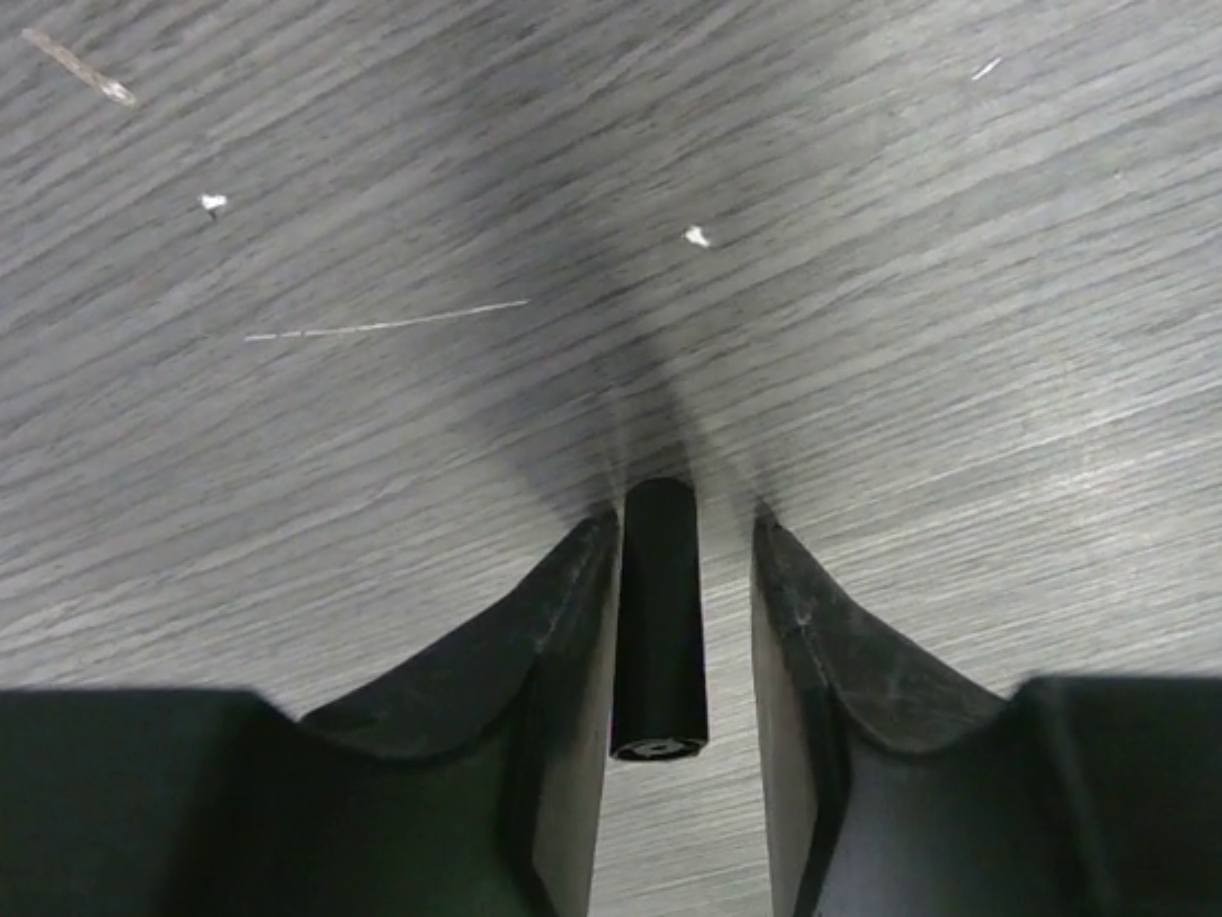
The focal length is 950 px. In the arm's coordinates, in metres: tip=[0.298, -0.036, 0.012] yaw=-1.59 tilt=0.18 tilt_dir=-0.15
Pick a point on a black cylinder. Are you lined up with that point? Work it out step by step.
Black cylinder: pixel (660, 704)
Going straight down, the gripper lands at: (680, 539)
Offset right in the picture ≈ -0.003 m
Offset up in the picture ≈ 0.006 m, ignoring height (the point only appears below the landing spot because of the viewpoint)
Picture right, in the arm's axes = (cos(yaw), sin(yaw)) = (cos(-1.59), sin(-1.59)) = (-0.019, -1.000)
Picture up, in the arm's axes = (-sin(yaw), cos(yaw)) = (1.000, -0.019)
Move = offset right · picture right + offset up · picture up = -0.003 · (-0.019, -1.000) + 0.006 · (1.000, -0.019) = (0.006, 0.003) m
New position = tip + move = (0.298, -0.036) + (0.006, 0.003) = (0.304, -0.033) m
Length of the move = √(0.006² + 0.003²) = 0.007 m
Lined up (within 0.02 m)? 0.007 < 0.02, so yes
